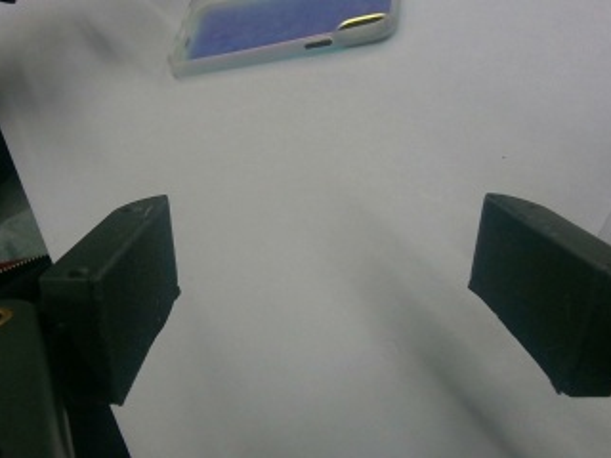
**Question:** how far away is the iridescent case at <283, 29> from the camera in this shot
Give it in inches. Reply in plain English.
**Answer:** The iridescent case at <283, 29> sits about 10.1 inches away.

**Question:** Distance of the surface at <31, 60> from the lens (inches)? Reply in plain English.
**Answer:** 13.8 inches.

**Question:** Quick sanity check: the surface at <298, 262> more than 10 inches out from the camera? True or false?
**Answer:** false

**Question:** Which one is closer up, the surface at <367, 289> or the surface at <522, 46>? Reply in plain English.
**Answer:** The surface at <367, 289>, I think.

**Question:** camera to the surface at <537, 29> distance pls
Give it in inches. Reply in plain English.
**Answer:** Approximately 7.7 inches.

